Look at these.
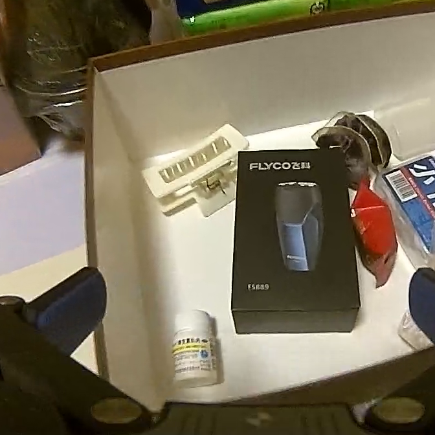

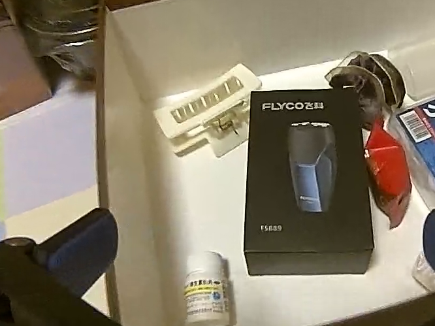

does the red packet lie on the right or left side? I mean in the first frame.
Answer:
right
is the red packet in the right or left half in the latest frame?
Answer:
right
